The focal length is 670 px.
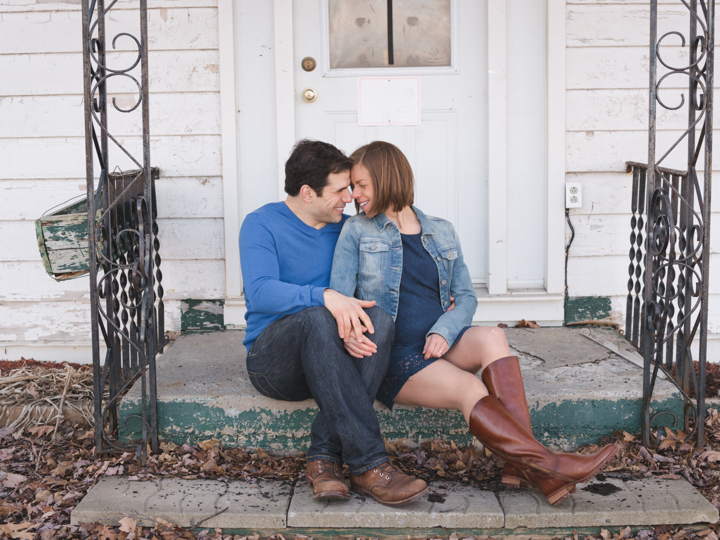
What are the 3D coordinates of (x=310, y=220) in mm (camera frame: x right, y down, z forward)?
(-198, -198, 2644)

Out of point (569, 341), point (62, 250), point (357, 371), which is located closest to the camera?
point (357, 371)

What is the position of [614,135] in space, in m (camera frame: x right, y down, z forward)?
(1.35, -0.72, 3.53)

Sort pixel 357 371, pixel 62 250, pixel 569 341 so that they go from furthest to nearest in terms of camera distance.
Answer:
1. pixel 569 341
2. pixel 62 250
3. pixel 357 371

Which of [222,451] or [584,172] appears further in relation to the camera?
[584,172]

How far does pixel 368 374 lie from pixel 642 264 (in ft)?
6.22

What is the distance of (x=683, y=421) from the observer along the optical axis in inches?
107

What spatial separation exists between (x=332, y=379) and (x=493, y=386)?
1.83ft

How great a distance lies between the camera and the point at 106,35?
3501mm

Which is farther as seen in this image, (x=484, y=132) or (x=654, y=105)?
(x=484, y=132)

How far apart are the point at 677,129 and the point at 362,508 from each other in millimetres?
2636

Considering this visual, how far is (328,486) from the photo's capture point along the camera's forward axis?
220 centimetres

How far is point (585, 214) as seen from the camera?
3585 millimetres

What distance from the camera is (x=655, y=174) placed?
106 inches

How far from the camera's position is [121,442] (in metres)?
2.72

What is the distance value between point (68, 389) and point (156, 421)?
0.86 m

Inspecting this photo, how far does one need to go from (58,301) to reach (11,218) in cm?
51

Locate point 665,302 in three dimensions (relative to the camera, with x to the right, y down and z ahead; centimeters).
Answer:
(124, 13, 270)

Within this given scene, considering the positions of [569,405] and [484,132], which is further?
[484,132]

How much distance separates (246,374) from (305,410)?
416 millimetres

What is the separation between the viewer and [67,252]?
274 centimetres

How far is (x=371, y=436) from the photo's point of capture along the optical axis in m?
2.22

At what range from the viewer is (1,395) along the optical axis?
3.27 meters
